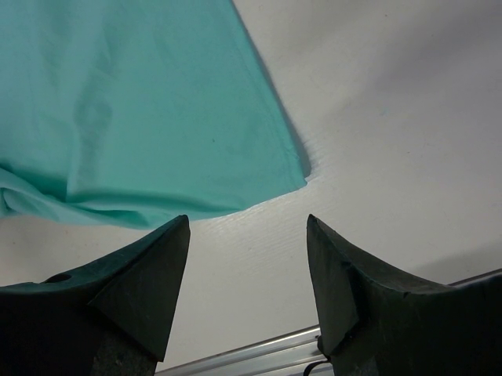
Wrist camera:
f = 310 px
1. remaining end effector advance to the cloth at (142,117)?
14.6 cm
2. gripper has to go right for the cloth?
no
